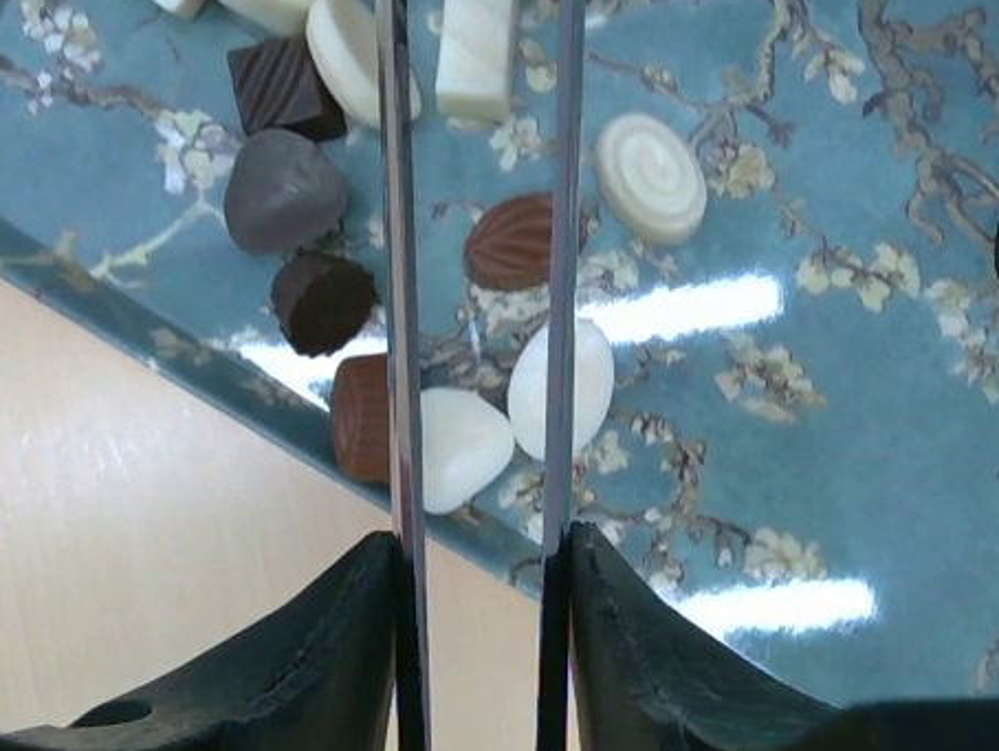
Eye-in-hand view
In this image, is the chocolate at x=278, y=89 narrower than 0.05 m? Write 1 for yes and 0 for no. 1
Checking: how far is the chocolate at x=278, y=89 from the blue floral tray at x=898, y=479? That's roughly 0.204 m.
